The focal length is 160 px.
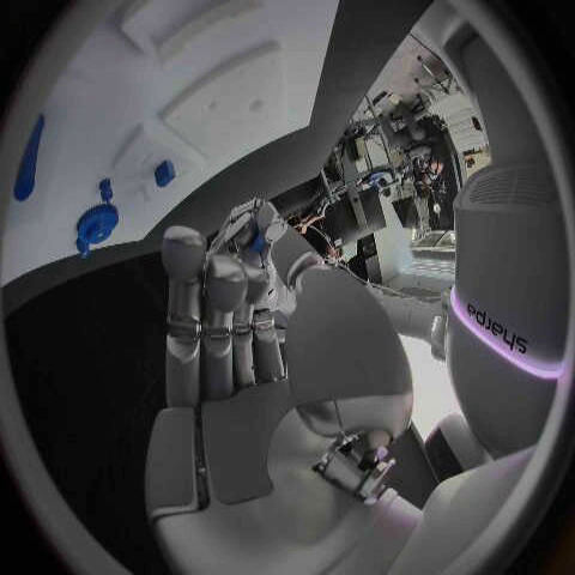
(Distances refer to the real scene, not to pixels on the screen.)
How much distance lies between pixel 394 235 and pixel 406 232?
0.244m

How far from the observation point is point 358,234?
1.147 meters

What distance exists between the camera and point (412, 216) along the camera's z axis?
5.432ft

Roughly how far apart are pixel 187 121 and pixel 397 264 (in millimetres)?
3037

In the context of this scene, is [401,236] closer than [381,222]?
No

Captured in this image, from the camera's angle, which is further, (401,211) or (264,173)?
(401,211)

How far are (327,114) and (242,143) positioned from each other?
0.444 feet

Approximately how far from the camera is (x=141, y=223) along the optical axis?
207 mm

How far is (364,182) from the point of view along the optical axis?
1.116 meters

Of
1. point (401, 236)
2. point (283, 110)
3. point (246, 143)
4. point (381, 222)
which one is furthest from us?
point (401, 236)

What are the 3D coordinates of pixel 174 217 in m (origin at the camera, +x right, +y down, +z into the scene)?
(-0.229, -0.119, 0.289)

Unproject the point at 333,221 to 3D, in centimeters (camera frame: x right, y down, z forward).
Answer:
(41.8, -42.7, 122.4)

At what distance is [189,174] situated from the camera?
183 millimetres

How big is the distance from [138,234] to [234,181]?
0.210 metres

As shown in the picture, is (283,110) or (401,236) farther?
(401,236)

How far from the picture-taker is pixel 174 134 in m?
0.103

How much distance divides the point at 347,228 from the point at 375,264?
1.586 m

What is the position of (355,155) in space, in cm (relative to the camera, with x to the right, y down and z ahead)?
(59.0, -85.1, 105.7)

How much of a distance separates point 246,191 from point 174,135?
11.99 inches

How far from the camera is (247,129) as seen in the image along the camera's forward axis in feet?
0.520

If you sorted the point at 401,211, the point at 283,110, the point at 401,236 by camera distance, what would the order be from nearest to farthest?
1. the point at 283,110
2. the point at 401,211
3. the point at 401,236

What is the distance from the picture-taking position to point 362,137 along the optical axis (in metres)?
0.937

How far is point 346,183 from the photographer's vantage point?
106.1 centimetres
